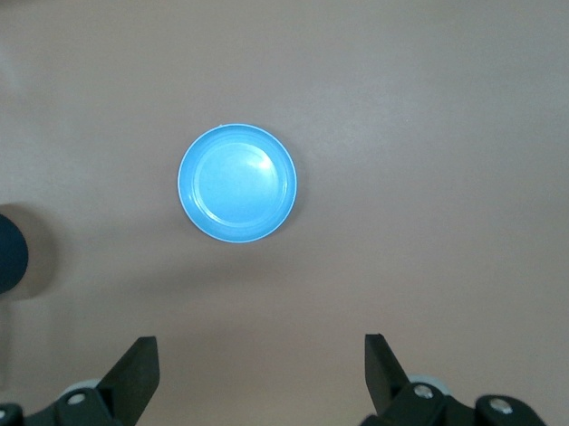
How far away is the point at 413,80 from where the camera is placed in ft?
1.908

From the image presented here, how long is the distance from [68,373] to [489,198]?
821 millimetres

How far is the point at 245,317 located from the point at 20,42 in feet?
1.963

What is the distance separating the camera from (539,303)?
631 millimetres

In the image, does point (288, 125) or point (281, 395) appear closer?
point (288, 125)

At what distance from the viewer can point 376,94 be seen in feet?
1.918

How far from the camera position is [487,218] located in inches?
24.05

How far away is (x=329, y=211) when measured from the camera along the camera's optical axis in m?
0.610

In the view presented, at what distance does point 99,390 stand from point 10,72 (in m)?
0.679

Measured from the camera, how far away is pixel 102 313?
0.631m

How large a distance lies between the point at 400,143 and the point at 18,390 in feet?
2.694

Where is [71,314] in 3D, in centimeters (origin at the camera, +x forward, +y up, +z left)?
(63.0, -18.4, 38.7)

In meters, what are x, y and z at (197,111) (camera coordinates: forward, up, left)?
(0.589, 0.171, 0.146)

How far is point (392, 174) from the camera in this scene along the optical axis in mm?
602

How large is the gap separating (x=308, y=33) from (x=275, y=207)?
0.293 metres

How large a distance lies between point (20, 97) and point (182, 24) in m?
0.301

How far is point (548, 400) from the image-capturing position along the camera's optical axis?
655 mm

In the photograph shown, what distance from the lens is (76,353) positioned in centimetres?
63.7

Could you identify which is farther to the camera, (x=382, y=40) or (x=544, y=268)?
(x=544, y=268)

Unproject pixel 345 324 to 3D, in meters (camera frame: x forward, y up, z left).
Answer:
(0.634, -0.202, -0.111)

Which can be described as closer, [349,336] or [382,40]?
[382,40]
